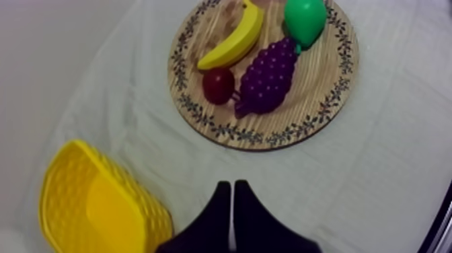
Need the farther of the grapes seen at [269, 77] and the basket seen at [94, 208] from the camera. The basket
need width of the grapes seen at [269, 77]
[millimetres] 71 millimetres
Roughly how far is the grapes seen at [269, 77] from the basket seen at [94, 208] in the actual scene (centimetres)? 40.1 centimetres
